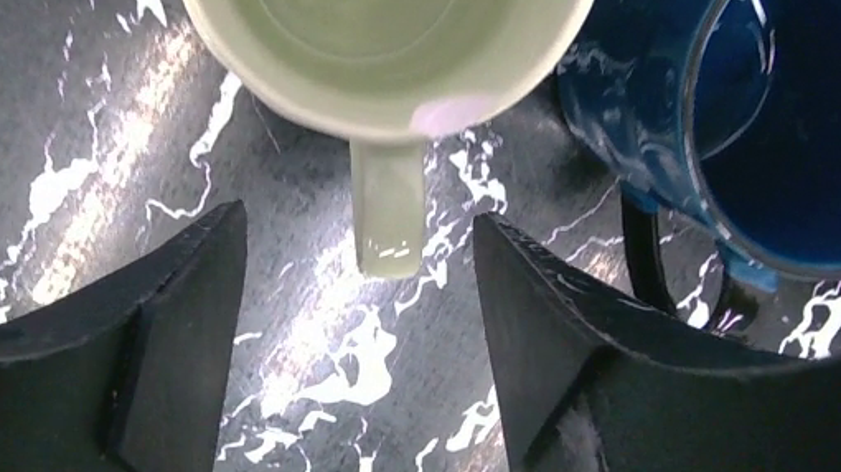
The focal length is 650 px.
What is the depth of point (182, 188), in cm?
21.8
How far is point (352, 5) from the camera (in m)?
0.21
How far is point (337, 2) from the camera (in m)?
0.21
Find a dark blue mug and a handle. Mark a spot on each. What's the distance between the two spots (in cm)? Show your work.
Dark blue mug: at (726, 73), depth ≈ 22.3 cm
Handle: at (386, 172), depth ≈ 14.2 cm
Gap across the image ≈ 12.5 cm
Depth gap = 22.3 - 14.2 = 8.1 cm
Distance = √(gap across the image² + depth gap²) = √(12.5² + 8.1²) = 14.9 cm
